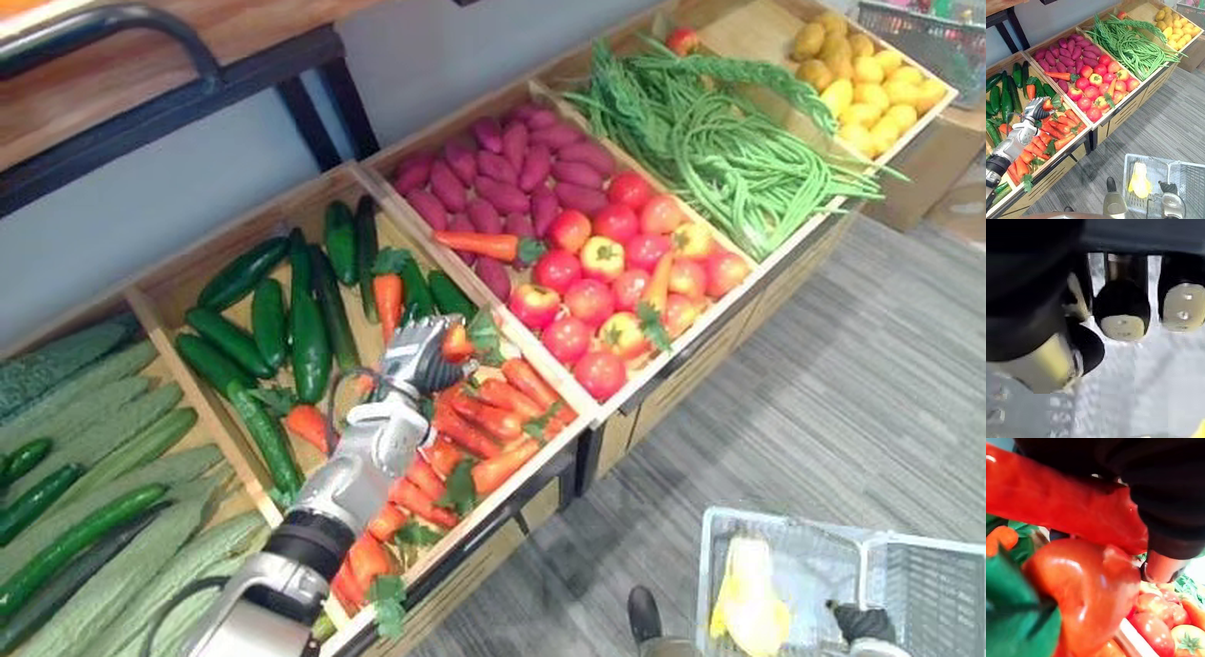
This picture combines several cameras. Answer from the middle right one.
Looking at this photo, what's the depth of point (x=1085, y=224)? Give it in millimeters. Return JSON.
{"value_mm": 71}
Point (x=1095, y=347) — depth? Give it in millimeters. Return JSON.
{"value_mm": 112}
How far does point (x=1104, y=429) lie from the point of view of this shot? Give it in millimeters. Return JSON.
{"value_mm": 337}
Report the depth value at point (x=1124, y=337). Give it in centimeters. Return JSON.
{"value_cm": 10.5}
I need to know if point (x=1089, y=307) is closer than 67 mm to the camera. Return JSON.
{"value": false}
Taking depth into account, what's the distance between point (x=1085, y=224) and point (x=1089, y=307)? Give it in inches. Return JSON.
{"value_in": 1.4}
